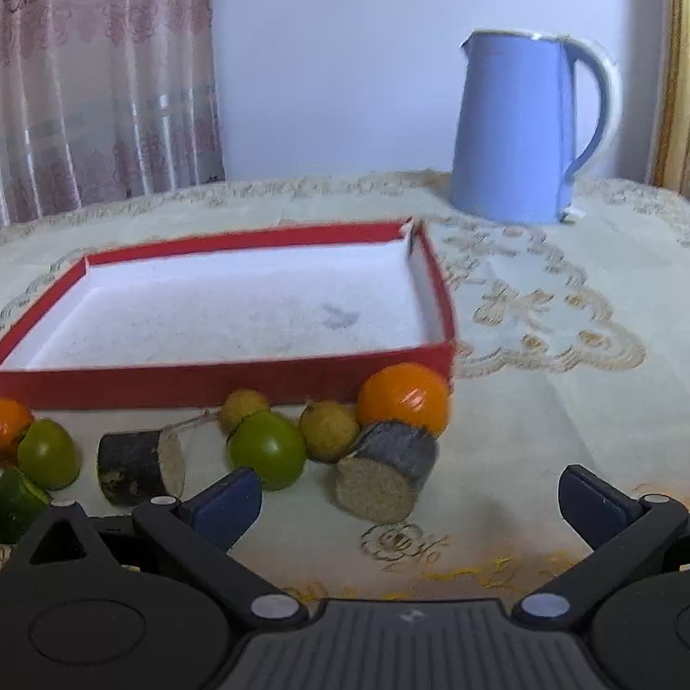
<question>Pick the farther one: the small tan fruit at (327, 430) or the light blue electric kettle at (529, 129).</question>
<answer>light blue electric kettle</answer>
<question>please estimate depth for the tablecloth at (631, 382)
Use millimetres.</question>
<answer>268</answer>
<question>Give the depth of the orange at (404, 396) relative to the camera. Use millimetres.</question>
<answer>200</answer>
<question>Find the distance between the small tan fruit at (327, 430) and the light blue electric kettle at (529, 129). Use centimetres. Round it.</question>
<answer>41</answer>
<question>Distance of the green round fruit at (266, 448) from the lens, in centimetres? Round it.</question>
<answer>19</answer>
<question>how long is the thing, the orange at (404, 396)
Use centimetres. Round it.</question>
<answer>4</answer>
